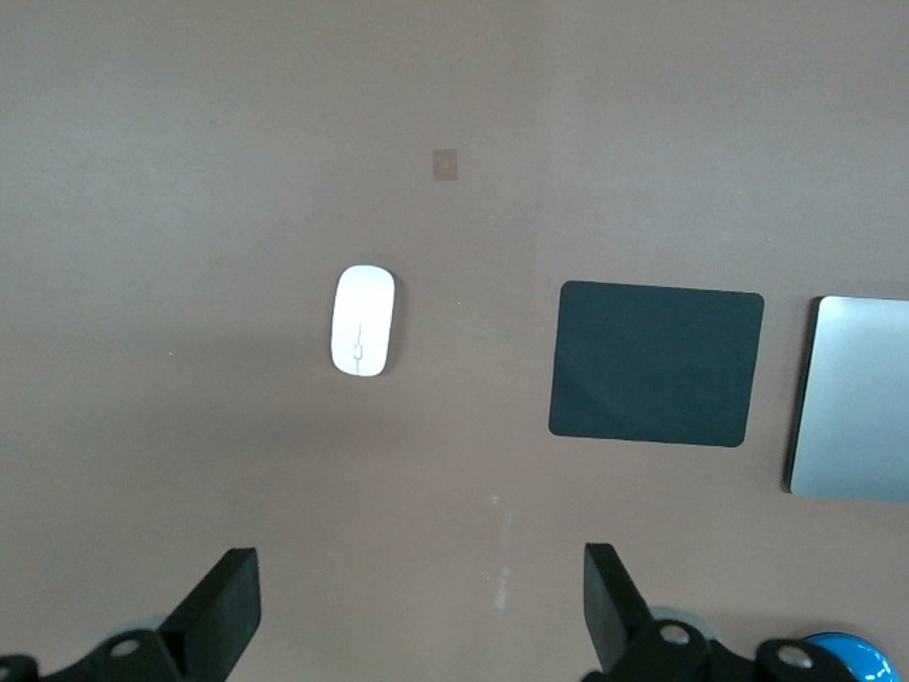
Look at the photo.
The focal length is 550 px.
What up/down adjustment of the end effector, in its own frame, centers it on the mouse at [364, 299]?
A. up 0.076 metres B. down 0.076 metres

A

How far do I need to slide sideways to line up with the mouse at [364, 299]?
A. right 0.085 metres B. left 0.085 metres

B

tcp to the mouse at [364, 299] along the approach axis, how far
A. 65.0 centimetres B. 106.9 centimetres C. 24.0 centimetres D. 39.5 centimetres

D

